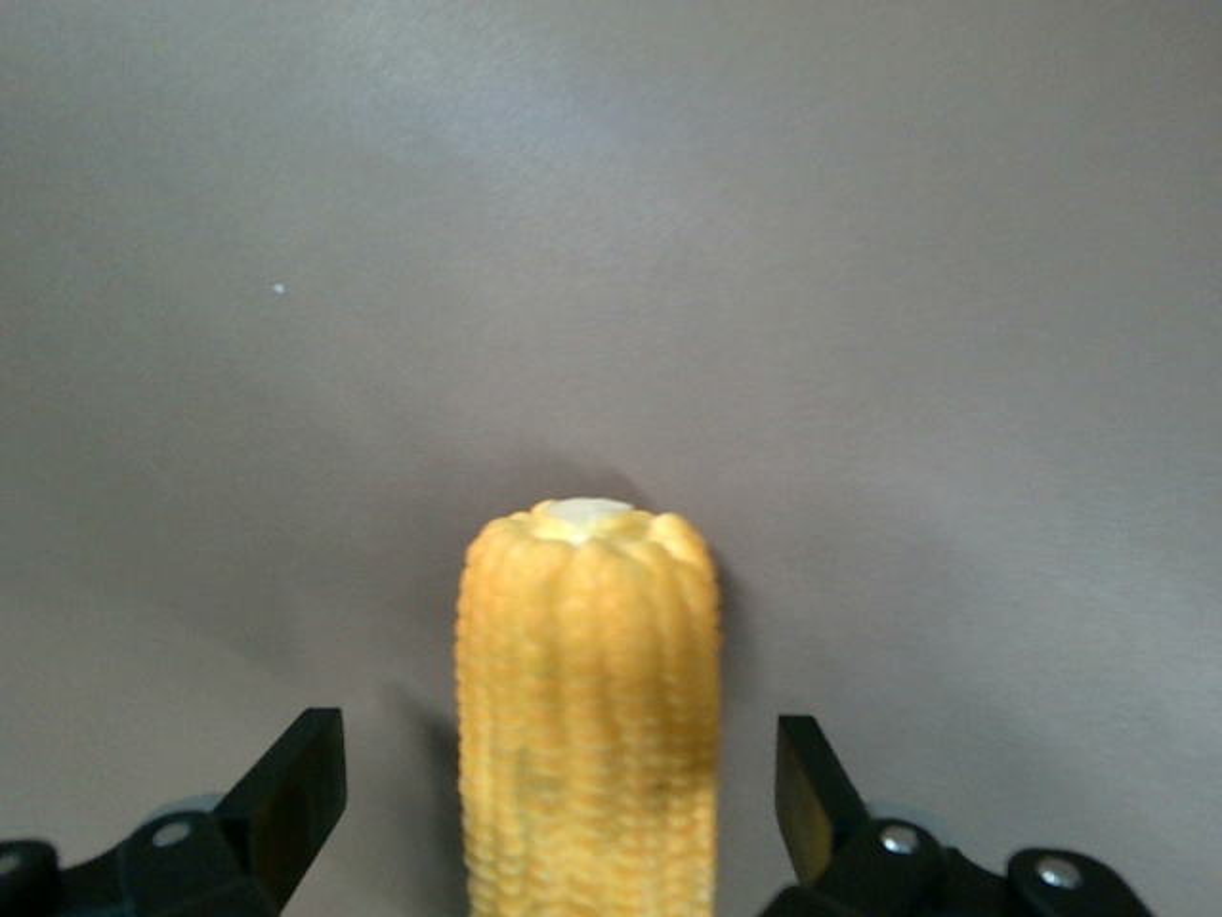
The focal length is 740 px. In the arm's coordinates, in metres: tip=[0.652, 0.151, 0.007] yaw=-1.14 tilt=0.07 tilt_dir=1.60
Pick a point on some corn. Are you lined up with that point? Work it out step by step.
Corn: pixel (589, 709)
Spot straight below the gripper: (567, 730)
Gap right in the image ≈ 0.008 m
Gap up in the image ≈ 0.019 m
Image right, in the arm's axes = (cos(yaw), sin(yaw)) = (cos(-1.14), sin(-1.14)) = (0.418, -0.909)
Image up, in the arm's axes = (-sin(yaw), cos(yaw)) = (0.909, 0.418)
Move = gap right · image right + gap up · image up = 0.008 · (0.418, -0.909) + 0.019 · (0.909, 0.418) = (0.021, 0.001) m
Target = tip + move = (0.652, 0.151) + (0.021, 0.001) = (0.673, 0.152) m
Distance to move = √(0.021² + 0.001²) = 0.021 m
Lined up (within 0.02 m)? 0.021 ≥ 0.02, so no
